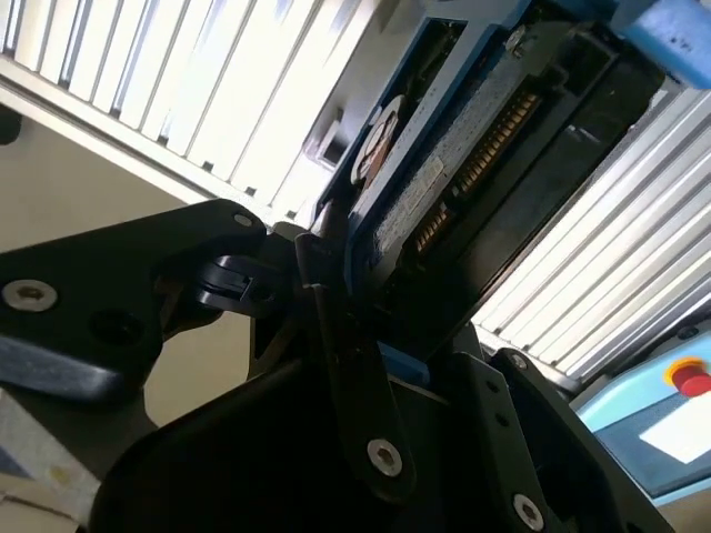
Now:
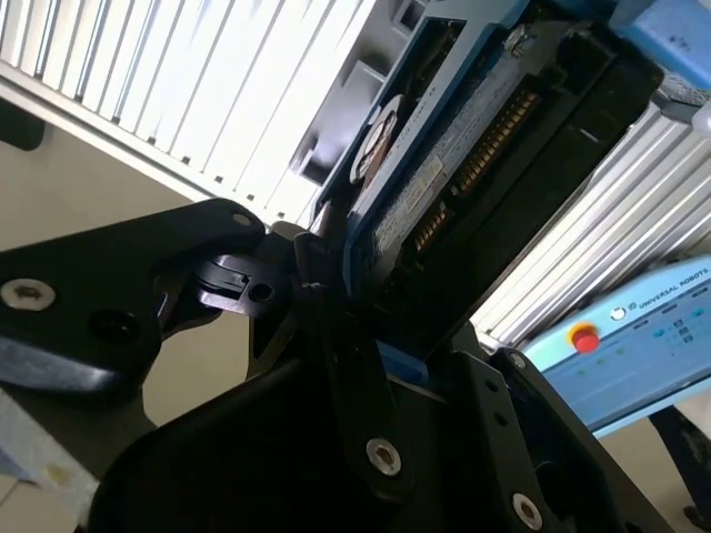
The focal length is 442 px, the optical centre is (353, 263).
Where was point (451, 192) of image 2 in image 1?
on the gripper
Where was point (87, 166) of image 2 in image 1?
[70, 161]
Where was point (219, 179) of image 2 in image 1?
[207, 167]
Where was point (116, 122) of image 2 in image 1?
[64, 88]
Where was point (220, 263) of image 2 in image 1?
moved
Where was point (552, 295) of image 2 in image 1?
[641, 320]
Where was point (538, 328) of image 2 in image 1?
[617, 361]
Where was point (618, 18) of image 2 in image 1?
on the gripper
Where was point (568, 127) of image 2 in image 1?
moved
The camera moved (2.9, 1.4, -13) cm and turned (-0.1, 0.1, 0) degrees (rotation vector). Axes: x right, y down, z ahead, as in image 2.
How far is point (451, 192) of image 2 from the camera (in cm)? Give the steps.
Same point in image 1: it moves with the camera, so can't triangulate
Estimated depth ~ 10.1 cm
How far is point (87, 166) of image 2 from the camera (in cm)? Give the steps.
Same point in image 1: (70, 161)
Lens distortion: small
Corrected for the turn = (70, 161) rotated by (0.1, -0.1, 0) degrees = (69, 160)
Shift in x = 69 - 87 = -18 px
Pixels from centre = 69 - 353 = -284 px
Depth = (focal length * move right - pixels from centre * move ahead) / shift = (442 * 2.9 - (-284) * (-13)) / (-18) = (1281.8 - 3692) / (-18) = -2410.2 / (-18) = 133.9 cm
